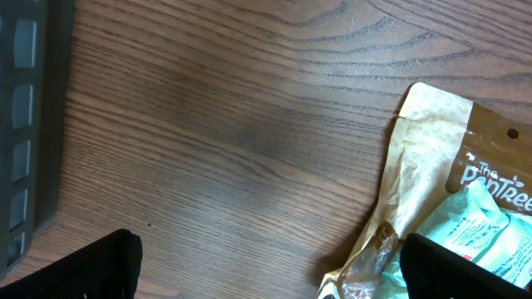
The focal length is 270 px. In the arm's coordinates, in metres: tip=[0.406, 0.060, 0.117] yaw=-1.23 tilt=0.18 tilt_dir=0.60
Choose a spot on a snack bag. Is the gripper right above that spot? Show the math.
Snack bag: at (457, 144)
Where the gripper would land: (273, 149)
Offset right in the picture ≈ 0.131 m
Offset up in the picture ≈ 0.012 m
Picture right, in the arm's axes = (cos(yaw), sin(yaw)) = (cos(-1.23), sin(-1.23)) = (0.334, -0.942)
Picture up, in the arm's axes = (-sin(yaw), cos(yaw)) = (0.942, 0.334)
Move = offset right × picture right + offset up × picture up = 0.131 × (0.334, -0.942) + 0.012 × (0.942, 0.334) = (0.055, -0.119) m
Goal = tip + move = (0.406, 0.060) + (0.055, -0.119) = (0.461, -0.059) m
Distance to move = √(0.055² + (-0.119)²) = 0.131 m
Lined up (within 0.02 m)? 0.131 ≥ 0.02, so no
